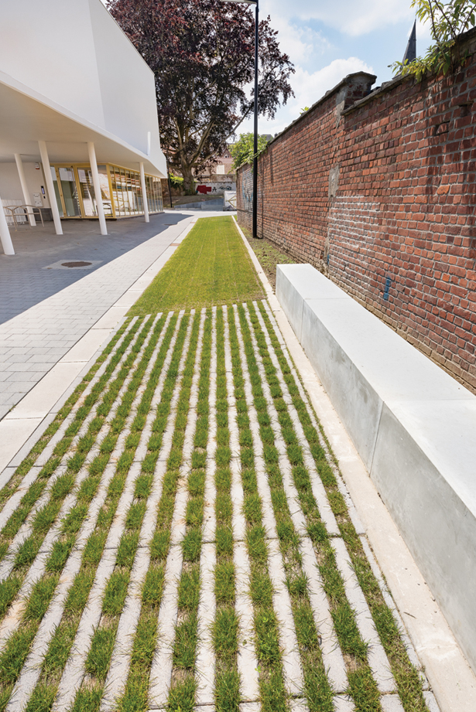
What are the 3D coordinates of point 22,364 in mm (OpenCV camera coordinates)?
(-2806, 115, 4734)

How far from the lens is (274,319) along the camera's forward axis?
638 centimetres

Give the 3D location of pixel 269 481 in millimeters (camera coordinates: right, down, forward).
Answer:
(251, 998, 2867)

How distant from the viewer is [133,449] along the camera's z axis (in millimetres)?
3241

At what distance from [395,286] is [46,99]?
11681 mm

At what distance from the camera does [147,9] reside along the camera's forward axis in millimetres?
33143

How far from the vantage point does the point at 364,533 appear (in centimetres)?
244

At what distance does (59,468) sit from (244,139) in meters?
19.3

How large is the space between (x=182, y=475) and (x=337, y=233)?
4.98 m

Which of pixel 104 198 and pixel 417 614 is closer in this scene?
pixel 417 614

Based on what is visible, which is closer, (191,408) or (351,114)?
(191,408)

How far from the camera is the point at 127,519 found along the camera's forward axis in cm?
252

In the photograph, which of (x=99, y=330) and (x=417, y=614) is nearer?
(x=417, y=614)

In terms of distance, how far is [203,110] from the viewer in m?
39.8

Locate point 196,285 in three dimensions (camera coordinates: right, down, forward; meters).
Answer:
(-0.98, -1.63, 8.51)

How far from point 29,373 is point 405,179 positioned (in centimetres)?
496

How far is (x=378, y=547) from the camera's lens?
2.34 meters

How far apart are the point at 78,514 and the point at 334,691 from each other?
1.88m

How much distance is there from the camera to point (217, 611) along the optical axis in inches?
77.5

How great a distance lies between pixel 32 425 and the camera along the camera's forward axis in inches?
140

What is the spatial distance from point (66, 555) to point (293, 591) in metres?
1.43

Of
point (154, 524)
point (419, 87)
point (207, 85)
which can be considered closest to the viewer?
point (154, 524)

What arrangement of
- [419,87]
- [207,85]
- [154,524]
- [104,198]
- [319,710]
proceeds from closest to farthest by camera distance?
[319,710] → [154,524] → [419,87] → [104,198] → [207,85]
